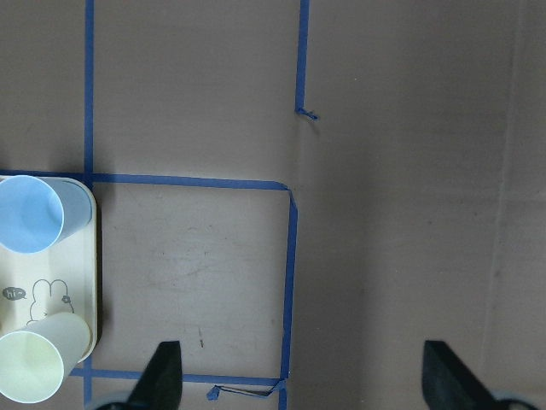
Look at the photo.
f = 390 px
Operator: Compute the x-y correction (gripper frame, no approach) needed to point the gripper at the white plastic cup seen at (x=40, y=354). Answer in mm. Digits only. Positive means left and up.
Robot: (285, -144)
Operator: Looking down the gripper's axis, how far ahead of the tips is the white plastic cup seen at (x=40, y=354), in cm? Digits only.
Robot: 28.3
